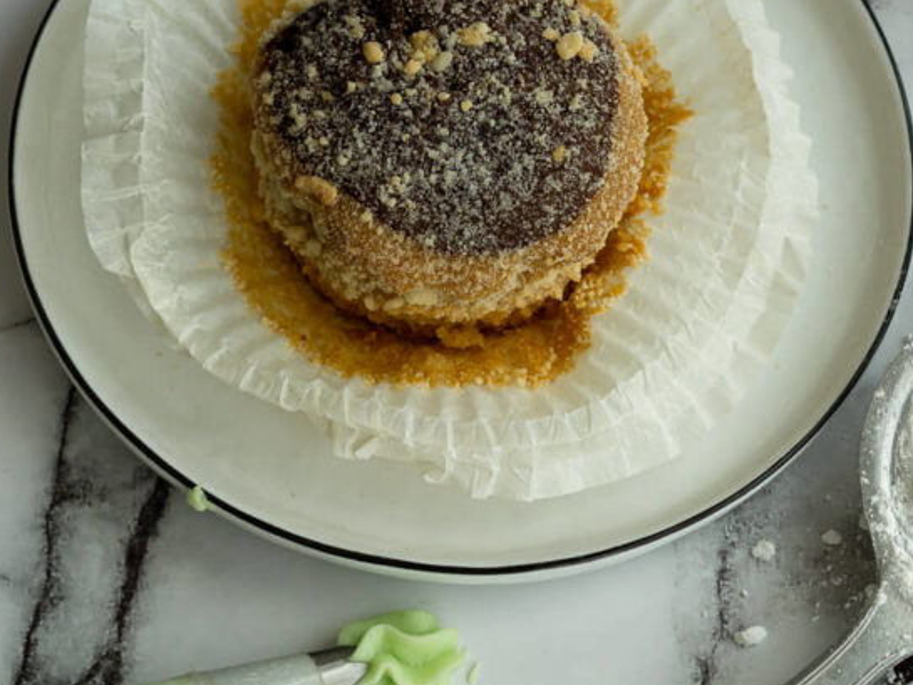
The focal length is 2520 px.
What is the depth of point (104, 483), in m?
0.461
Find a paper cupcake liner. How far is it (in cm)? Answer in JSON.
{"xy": [664, 295], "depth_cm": 44.1}
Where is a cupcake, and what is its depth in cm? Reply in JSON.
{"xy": [444, 134], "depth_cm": 42.4}
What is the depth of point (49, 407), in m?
0.466
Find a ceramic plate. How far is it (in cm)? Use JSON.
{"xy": [389, 494], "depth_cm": 44.4}
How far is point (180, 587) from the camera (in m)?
0.453
